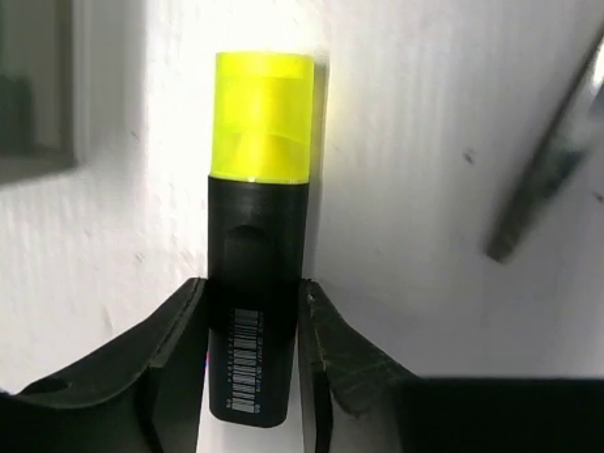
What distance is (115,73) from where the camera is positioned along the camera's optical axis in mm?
147

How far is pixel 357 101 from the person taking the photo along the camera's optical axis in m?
0.141

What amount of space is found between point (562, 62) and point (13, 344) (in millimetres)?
186

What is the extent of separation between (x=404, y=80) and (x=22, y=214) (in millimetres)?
123

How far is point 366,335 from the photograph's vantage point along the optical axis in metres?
0.152

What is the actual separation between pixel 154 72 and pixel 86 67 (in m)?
0.021

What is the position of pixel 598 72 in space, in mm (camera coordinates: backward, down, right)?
(-131, -38, 73)

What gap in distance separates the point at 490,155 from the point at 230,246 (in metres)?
0.073

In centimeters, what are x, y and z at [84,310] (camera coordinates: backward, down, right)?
(-16.2, 2.7, -7.1)

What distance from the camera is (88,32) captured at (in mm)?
146

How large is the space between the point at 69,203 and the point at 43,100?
0.032 meters

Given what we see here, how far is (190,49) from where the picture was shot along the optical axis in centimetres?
14.3

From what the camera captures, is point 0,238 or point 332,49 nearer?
point 332,49

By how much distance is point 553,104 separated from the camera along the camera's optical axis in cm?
13.5

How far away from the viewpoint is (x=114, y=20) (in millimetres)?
145

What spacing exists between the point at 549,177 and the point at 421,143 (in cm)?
3.4

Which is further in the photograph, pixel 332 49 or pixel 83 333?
pixel 83 333

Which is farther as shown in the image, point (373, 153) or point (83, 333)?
point (83, 333)

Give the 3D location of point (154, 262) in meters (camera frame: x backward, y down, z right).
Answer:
(-0.156, 0.011, -0.045)

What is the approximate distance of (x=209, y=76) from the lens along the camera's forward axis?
0.473ft

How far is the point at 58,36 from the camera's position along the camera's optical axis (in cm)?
14.6
